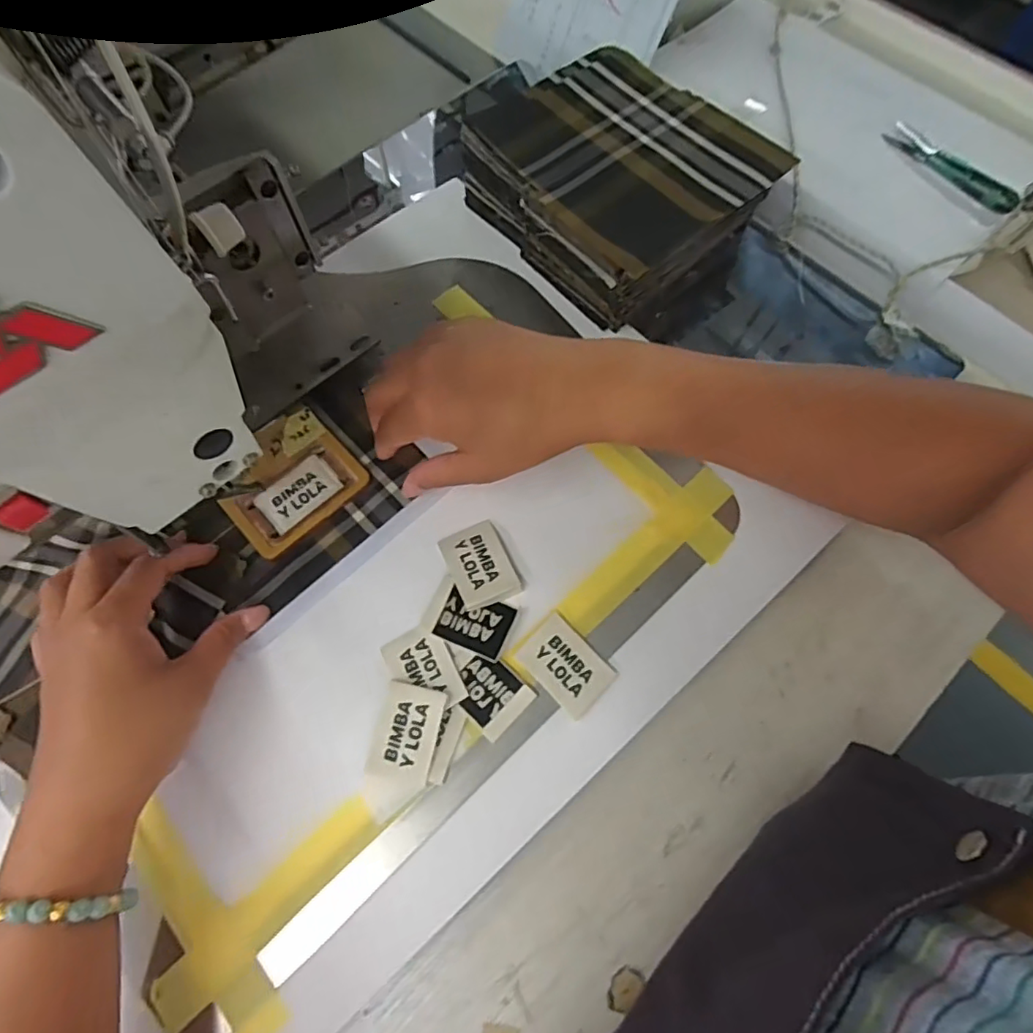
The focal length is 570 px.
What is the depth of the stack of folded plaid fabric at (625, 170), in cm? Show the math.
Edge pixels: (460, 99), (698, 277)
Physical span ≈ 21.3 cm
Apparent span = √((698 − 460)² + (277 − 99)²) = 297 px
Depth = focal length × physical span / apparent span = 570 × 21.3 / 297 = 40.9 cm
